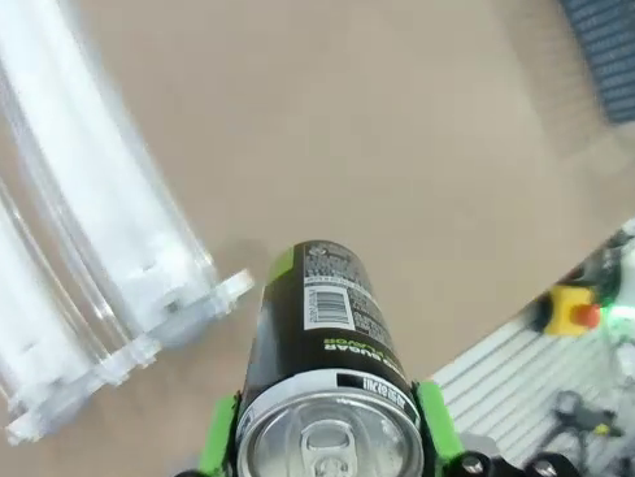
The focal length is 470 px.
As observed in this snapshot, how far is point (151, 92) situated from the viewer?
0.37 metres

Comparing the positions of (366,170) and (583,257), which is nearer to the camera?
(366,170)

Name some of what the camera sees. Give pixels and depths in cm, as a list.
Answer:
- dispenser (49, 248): 33.9 cm

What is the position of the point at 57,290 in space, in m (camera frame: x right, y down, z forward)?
(-0.211, 0.038, 0.340)

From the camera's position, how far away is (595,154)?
57.4 centimetres

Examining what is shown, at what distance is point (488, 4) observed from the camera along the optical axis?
0.51 metres

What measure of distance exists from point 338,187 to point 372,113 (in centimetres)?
8.4

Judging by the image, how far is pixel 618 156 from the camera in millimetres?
598

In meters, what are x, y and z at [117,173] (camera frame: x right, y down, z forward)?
(-0.164, -0.056, 0.360)

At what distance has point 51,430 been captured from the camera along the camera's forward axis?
13.01 inches

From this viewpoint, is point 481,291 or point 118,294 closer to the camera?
point 118,294

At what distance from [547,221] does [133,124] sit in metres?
0.47

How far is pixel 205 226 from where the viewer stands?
38.7 cm

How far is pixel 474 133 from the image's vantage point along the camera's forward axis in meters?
0.49

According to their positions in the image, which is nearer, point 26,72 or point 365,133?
point 26,72

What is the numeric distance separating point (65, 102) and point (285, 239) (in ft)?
0.74

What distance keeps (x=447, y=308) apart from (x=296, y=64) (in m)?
0.29

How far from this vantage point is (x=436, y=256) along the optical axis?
0.47 metres
